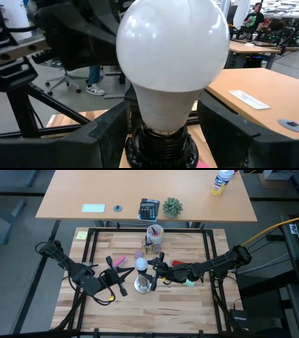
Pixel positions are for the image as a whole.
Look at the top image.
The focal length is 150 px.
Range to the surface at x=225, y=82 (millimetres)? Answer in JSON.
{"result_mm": 918}
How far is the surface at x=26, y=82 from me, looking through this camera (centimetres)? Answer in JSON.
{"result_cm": 13.8}
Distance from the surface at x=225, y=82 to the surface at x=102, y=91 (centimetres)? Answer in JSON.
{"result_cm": 171.5}
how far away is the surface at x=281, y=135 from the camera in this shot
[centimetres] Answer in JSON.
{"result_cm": 6.1}
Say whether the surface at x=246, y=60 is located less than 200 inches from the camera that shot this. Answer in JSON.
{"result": true}
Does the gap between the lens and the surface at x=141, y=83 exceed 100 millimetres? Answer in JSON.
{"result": false}
